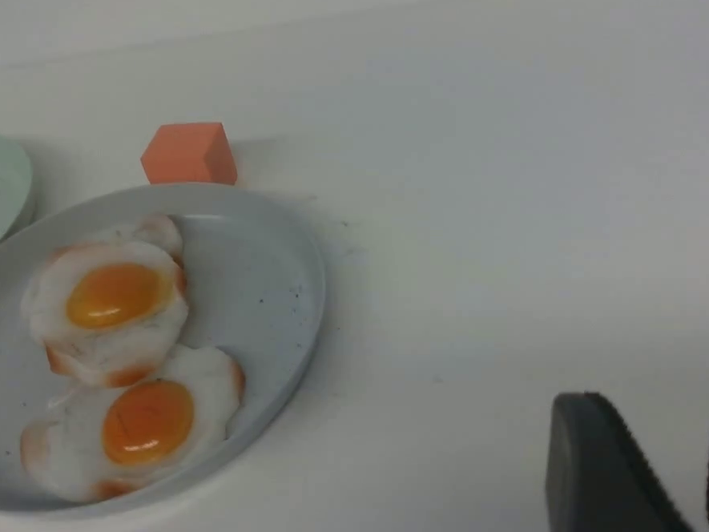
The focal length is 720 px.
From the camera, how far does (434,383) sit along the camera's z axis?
293 mm

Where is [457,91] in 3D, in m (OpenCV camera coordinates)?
(0.063, -0.107, 0.445)

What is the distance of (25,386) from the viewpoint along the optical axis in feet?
1.065

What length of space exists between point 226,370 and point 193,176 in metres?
0.123

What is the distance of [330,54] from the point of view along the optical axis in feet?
1.662

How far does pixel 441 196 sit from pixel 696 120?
0.144 metres

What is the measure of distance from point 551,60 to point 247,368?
28.0 cm

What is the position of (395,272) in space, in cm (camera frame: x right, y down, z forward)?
(1.9, 0.3, 34.3)

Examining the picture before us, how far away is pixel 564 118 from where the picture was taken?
0.408m

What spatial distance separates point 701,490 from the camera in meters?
0.243

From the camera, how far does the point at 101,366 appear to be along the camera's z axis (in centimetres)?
30.8

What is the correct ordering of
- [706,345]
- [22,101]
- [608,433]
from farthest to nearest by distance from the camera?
[22,101], [706,345], [608,433]

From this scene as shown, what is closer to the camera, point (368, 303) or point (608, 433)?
point (608, 433)

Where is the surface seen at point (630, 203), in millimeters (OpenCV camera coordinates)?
(134, -30, 350)

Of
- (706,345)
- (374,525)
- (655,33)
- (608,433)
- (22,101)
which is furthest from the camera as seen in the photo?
(22,101)

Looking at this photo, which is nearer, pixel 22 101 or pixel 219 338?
pixel 219 338

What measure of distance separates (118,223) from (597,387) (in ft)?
0.837

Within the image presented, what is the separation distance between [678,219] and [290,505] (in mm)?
217

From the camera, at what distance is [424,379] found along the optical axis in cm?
29.6

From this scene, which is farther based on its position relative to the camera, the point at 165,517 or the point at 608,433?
the point at 165,517

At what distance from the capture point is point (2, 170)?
449 mm

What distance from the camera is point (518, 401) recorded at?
28.1 cm

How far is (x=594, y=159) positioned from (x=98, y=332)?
0.850 ft
